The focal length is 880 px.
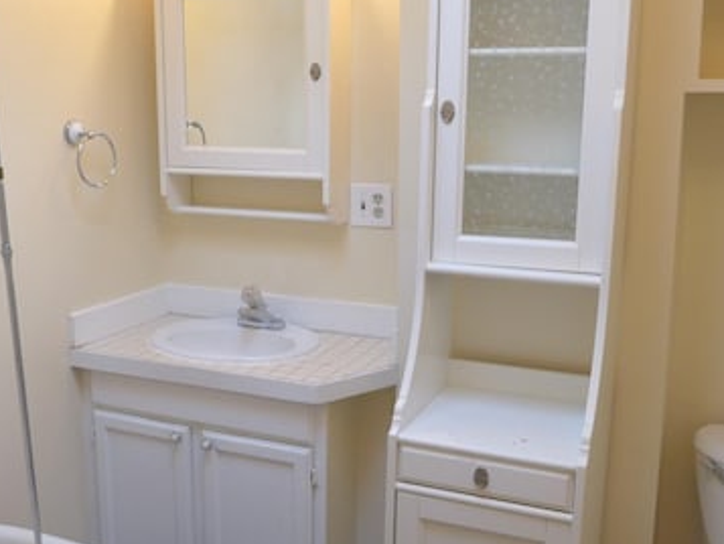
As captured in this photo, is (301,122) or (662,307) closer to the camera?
(662,307)

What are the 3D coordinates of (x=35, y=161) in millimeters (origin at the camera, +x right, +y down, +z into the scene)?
(-885, -300, 2344)

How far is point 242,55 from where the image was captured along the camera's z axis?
260cm

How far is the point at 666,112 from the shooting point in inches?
82.6

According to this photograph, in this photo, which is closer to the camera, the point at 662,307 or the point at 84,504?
the point at 662,307

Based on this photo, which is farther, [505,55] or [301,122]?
[301,122]

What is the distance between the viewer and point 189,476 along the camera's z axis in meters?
2.48

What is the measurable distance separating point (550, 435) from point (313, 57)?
1.20 meters

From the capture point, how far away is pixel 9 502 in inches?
91.4

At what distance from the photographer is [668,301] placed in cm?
216

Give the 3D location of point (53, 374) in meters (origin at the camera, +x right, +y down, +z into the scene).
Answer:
(-0.88, 0.29, 2.46)

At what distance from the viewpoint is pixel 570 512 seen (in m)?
1.91

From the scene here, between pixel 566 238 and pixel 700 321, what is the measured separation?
58 centimetres

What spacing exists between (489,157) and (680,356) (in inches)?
31.6

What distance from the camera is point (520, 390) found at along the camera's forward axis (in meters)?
2.30

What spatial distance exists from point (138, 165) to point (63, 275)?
1.54ft

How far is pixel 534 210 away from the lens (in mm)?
2077

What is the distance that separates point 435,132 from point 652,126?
20.0 inches

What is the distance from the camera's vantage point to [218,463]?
2.45 meters

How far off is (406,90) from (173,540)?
144 cm

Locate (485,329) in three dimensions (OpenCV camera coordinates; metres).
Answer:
(0.32, 0.15, 2.34)
